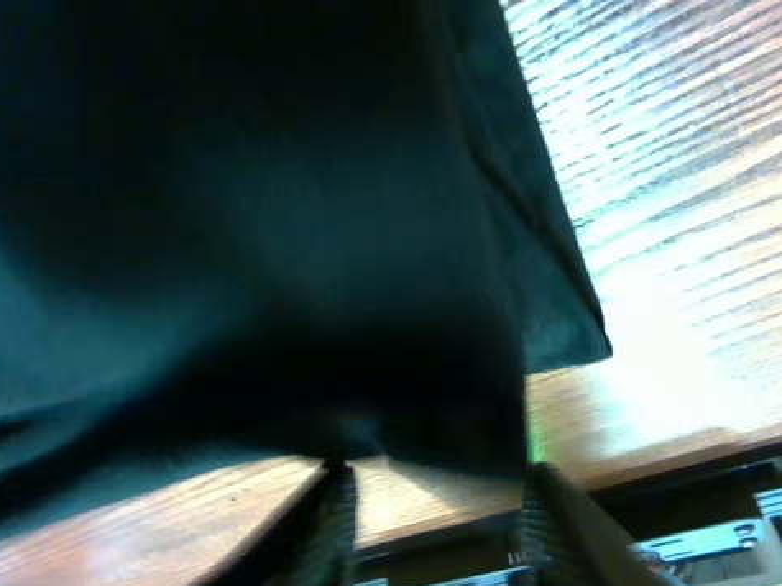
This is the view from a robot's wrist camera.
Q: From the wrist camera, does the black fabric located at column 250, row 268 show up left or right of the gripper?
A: Left, judging by the image.
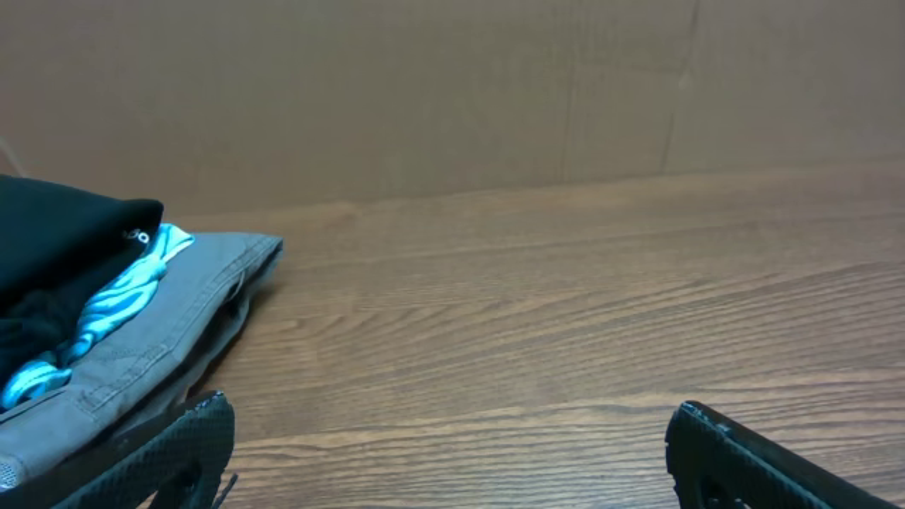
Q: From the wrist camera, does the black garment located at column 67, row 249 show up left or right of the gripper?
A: Left, judging by the image.
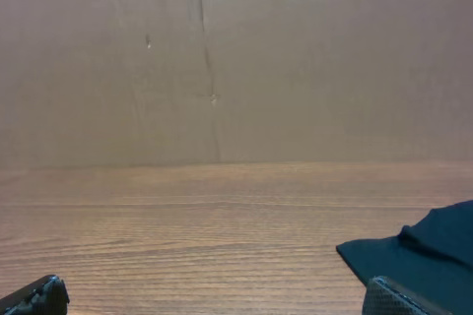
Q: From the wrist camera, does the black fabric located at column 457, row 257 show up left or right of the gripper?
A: Right, judging by the image.
